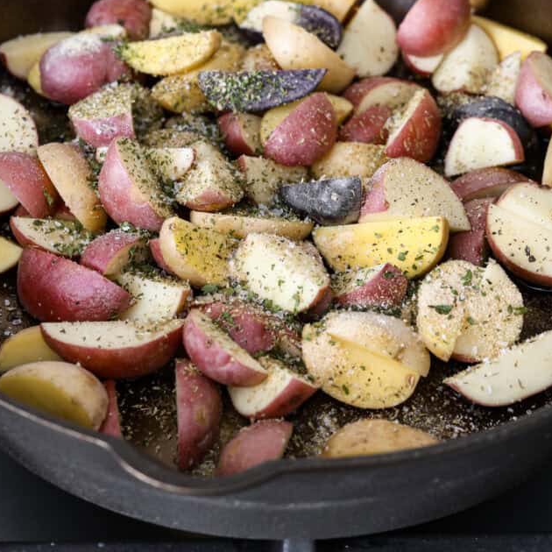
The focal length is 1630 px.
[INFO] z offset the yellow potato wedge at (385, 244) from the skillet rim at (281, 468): 5in
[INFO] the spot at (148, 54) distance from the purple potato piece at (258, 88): 2in
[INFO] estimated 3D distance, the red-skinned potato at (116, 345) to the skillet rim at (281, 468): 4in
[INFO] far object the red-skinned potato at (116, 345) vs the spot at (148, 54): the spot at (148, 54)
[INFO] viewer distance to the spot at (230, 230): 24in
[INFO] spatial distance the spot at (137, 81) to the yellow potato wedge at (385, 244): 5in
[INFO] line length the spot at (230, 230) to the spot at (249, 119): 2in
